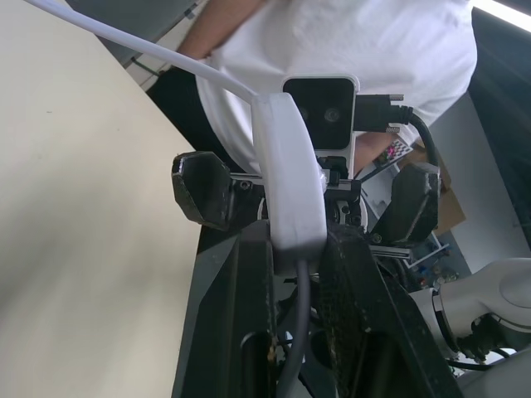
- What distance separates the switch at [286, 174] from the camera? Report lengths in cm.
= 8.4
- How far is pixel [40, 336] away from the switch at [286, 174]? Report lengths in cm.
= 22.5
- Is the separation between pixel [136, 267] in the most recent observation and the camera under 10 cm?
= no
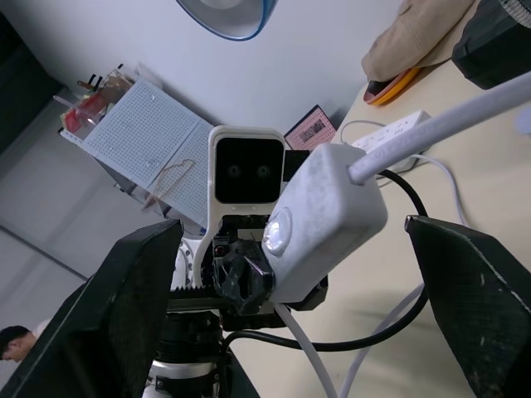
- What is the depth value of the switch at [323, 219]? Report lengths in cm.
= 7.3
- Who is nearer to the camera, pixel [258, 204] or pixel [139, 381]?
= pixel [139, 381]
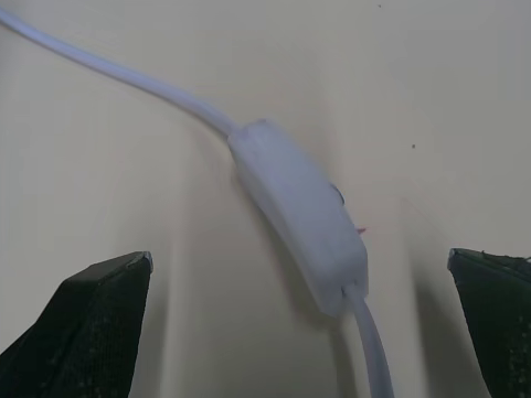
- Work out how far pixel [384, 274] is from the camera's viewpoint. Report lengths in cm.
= 11.9
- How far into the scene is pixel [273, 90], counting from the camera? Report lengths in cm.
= 15.4
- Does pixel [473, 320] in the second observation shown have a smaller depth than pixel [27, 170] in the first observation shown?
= yes
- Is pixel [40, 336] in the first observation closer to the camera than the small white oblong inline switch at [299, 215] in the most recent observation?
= no
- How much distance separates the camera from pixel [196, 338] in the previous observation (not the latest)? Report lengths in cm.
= 22.7
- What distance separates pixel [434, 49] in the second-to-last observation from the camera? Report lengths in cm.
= 58.2
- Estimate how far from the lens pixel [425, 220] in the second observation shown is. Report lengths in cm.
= 9.0
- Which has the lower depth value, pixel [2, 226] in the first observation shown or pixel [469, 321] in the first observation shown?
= pixel [2, 226] in the first observation shown
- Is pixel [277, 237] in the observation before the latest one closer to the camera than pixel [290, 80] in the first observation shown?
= yes
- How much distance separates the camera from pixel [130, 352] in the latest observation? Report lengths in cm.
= 8.6
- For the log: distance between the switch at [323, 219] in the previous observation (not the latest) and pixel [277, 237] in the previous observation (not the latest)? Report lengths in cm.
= 2.2
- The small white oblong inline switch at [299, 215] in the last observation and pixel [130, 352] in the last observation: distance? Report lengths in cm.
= 4.9
